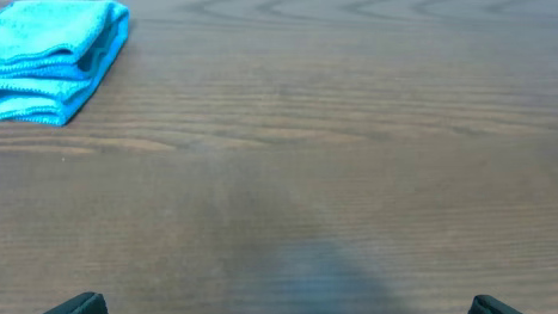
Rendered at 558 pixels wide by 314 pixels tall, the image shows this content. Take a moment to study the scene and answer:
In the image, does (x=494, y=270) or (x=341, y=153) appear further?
(x=341, y=153)

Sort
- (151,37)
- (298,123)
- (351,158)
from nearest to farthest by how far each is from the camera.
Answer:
1. (351,158)
2. (298,123)
3. (151,37)

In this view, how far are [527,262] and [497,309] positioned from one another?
0.210m

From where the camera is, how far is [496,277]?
24.2 cm

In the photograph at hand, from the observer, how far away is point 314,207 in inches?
10.90

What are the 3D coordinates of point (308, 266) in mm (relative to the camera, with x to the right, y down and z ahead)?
(19, 70, 243)

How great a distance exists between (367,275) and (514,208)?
0.431ft

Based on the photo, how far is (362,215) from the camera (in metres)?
0.273

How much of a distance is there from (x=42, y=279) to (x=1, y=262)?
0.032 metres

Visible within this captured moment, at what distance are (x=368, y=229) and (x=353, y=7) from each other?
34.4 cm

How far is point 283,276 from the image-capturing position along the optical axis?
23.8 cm

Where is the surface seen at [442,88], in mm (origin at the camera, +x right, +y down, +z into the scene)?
(163, -68, 387)

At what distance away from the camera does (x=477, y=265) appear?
0.247 m

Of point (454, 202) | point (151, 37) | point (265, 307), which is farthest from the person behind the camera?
point (151, 37)

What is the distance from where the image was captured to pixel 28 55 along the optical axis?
0.314 m

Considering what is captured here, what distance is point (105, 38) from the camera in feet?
1.249

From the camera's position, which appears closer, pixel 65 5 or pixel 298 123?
pixel 298 123

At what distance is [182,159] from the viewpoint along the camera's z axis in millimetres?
306

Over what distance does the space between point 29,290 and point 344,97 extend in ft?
0.946

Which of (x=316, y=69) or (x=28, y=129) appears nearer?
(x=28, y=129)

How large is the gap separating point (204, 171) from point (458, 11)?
0.416 meters

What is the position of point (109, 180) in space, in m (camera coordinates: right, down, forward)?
(-0.125, 0.018, 0.288)

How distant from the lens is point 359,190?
0.289 meters
